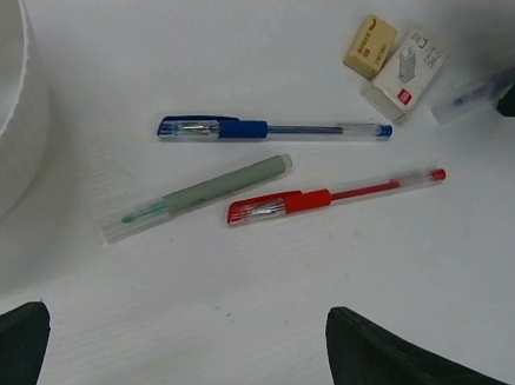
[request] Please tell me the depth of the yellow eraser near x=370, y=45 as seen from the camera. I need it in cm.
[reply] I'd say 28.4 centimetres.
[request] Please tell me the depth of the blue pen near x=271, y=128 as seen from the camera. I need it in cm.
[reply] I'd say 27.6 centimetres.
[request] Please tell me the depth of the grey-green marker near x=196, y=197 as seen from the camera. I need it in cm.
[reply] I'd say 26.3 centimetres.
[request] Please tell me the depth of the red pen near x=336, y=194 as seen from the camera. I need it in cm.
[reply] I'd say 28.1 centimetres.
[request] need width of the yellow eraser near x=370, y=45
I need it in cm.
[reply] 2.4 centimetres, roughly.
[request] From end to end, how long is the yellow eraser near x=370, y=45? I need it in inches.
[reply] It measures roughly 1.4 inches.
